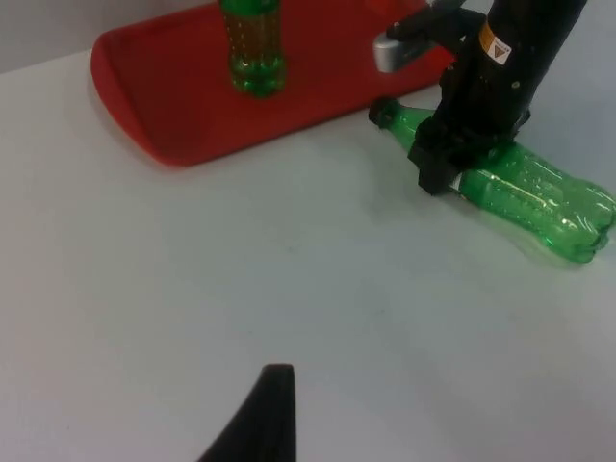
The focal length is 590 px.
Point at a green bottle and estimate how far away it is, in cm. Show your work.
Pixel: (251, 19)
Opposite edges: (229, 49), (280, 45)
Span in pixels = √((280 - 229)² + (49 - 45)²) = 51 px
True span ≈ 5.2 cm
Depth = focal length × true span / span in pixels = 590 × 5.2 / 51 = 60.2 cm
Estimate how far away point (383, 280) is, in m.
0.48
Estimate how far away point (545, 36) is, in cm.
40.4
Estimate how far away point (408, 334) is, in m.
0.45
